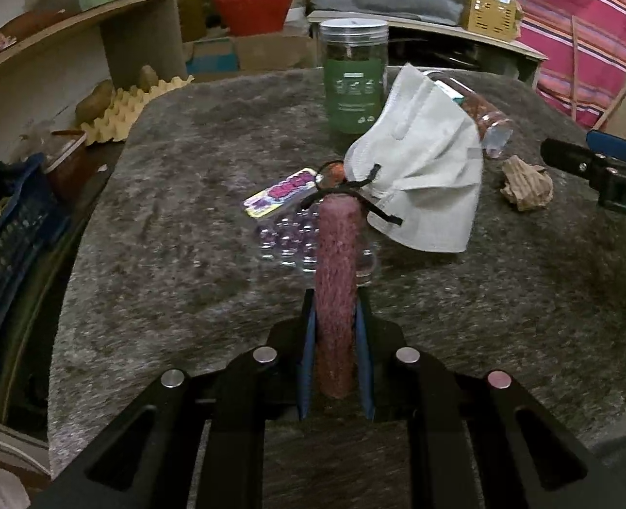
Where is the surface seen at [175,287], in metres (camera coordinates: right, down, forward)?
(-0.093, 0.024, 0.188)

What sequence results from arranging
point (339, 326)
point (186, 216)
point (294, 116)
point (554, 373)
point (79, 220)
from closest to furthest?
point (339, 326), point (554, 373), point (186, 216), point (294, 116), point (79, 220)

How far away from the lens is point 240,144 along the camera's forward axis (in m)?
0.295

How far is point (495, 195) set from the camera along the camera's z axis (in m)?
0.234

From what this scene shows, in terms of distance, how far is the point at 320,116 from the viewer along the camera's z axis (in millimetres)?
330

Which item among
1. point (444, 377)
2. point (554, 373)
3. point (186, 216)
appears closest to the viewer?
point (444, 377)

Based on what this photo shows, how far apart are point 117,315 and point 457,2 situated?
3.454 ft

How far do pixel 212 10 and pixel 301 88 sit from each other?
763mm

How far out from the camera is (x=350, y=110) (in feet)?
0.783

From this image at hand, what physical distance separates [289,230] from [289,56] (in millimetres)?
627

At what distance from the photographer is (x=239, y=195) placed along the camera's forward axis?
0.801 feet

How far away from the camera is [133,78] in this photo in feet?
2.085

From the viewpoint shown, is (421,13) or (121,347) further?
(421,13)

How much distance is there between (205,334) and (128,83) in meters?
0.858

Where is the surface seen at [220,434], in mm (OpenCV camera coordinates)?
(-20, 37, 52)

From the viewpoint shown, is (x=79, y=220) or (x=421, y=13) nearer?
(x=79, y=220)

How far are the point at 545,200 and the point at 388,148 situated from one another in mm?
174

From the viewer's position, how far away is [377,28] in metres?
0.189

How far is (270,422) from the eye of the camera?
0.138m

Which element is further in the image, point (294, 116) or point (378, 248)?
point (294, 116)

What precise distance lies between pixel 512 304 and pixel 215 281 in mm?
199

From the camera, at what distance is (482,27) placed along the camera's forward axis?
59.3 centimetres

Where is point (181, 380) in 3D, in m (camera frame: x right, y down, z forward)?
(-0.034, 0.033, 0.068)
